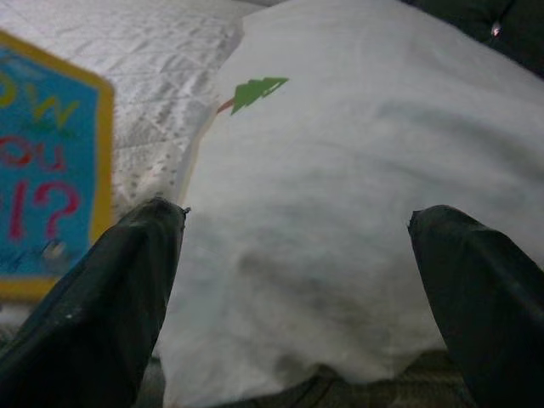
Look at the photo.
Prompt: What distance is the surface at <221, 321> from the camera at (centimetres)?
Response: approximately 19.9 cm

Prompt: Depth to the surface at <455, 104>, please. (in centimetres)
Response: approximately 20.0 cm

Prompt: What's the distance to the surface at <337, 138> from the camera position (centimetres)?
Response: approximately 20.4 cm

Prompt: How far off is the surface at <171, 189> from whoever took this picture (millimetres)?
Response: approximately 355 mm

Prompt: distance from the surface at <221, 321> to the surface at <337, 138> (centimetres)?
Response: approximately 12.7 cm

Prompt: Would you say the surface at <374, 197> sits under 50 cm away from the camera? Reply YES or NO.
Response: YES

